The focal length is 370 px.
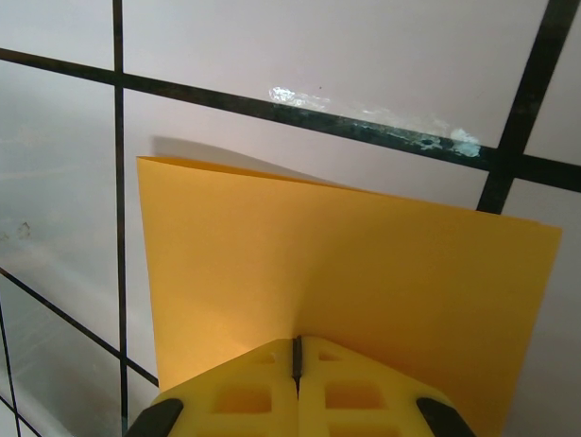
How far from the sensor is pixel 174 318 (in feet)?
0.369

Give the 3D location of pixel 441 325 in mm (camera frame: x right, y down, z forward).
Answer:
(30, 21, 74)

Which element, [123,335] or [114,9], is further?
[123,335]

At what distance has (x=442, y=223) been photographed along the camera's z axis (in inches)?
2.73

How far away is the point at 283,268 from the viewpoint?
8.8 cm

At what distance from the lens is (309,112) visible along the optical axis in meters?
0.078

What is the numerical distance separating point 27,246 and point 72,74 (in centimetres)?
8.4

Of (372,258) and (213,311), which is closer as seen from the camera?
(372,258)

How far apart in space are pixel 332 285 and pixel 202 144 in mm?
48

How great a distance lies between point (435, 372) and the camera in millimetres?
77

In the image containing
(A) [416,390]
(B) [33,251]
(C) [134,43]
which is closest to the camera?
(A) [416,390]

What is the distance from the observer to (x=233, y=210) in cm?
9.0

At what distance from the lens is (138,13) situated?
0.095 meters

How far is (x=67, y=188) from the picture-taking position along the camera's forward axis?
0.433ft

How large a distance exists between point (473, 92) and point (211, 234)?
66 millimetres

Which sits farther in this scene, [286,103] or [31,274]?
[31,274]

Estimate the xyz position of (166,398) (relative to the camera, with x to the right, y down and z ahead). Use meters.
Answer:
(-0.021, 0.031, 0.063)

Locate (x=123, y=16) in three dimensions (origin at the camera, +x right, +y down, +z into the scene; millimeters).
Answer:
(-44, -53, 98)

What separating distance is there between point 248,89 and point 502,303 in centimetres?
6.7

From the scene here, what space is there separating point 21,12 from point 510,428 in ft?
0.579

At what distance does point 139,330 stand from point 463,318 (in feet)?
0.349

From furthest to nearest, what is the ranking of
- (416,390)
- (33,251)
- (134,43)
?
(33,251), (134,43), (416,390)

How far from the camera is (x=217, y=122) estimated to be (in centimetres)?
9.1
